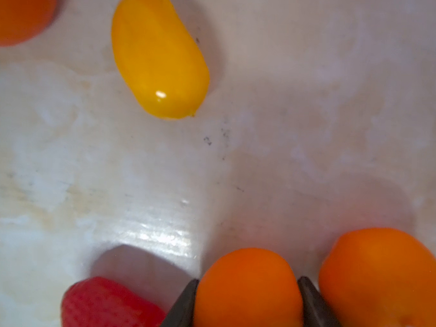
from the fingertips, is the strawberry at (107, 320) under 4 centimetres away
no
